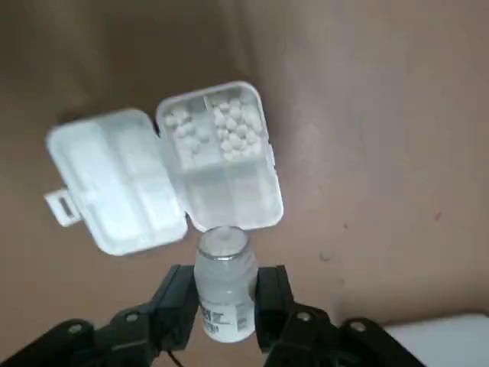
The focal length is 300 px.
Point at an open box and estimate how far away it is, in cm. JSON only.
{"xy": [229, 176], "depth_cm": 22.0}
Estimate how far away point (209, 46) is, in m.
0.201
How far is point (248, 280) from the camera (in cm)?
12.8
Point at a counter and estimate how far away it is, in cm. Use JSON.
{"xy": [367, 115], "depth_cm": 21.9}
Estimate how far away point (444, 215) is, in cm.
25.2
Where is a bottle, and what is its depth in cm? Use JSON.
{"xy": [221, 269], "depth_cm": 12.1}
